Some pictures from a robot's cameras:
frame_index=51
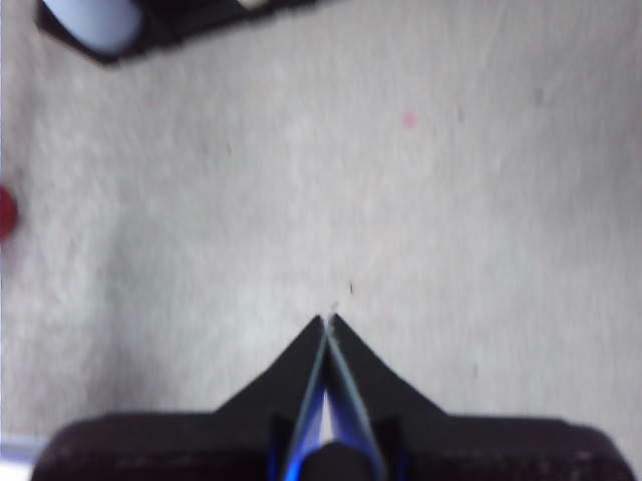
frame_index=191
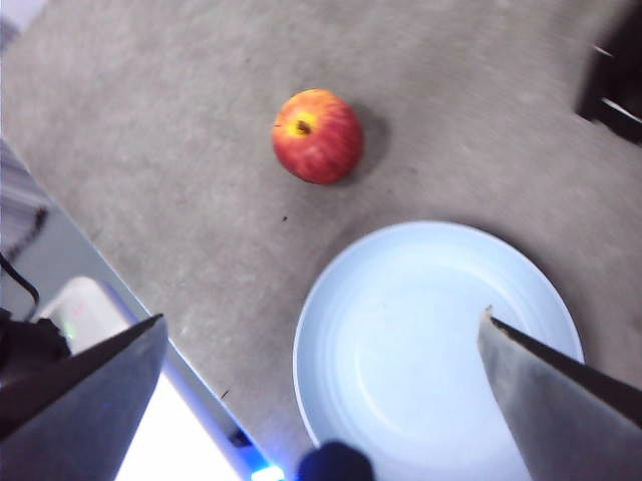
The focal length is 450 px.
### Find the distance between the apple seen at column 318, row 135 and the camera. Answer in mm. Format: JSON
{"estimate_mm": 345}

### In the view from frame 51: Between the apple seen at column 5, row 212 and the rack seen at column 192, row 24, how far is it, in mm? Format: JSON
{"estimate_mm": 278}

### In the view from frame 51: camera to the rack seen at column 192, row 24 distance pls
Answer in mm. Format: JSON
{"estimate_mm": 411}

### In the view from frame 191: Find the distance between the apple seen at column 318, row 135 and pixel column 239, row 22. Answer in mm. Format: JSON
{"estimate_mm": 216}

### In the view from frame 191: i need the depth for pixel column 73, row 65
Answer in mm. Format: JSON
{"estimate_mm": 545}

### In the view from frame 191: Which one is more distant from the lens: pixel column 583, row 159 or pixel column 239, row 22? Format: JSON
{"estimate": "pixel column 239, row 22"}

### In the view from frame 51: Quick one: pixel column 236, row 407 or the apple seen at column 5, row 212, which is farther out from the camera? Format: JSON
{"estimate": "apple seen at column 5, row 212"}

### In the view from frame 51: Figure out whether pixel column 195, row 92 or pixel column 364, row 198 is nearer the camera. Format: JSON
{"estimate": "pixel column 364, row 198"}

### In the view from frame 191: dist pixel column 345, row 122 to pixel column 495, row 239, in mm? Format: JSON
{"estimate_mm": 142}

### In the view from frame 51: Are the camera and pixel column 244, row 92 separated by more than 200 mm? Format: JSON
{"estimate": true}

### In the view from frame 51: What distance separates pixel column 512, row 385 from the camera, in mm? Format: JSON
{"estimate_mm": 302}

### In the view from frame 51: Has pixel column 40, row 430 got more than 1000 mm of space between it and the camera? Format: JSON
{"estimate": false}

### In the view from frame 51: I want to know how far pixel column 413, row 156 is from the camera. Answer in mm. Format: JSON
{"estimate_mm": 345}

